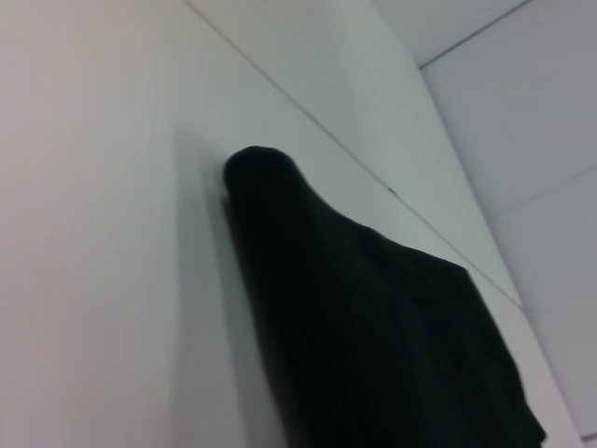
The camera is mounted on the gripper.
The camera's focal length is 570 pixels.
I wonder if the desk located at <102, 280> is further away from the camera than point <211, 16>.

no

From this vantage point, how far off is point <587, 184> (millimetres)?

915 millimetres

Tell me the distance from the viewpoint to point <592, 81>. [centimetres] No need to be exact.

96 centimetres

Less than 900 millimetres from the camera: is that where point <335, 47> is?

yes

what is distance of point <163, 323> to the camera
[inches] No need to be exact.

8 inches

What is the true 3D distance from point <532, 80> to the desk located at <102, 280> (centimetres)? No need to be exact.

102 centimetres

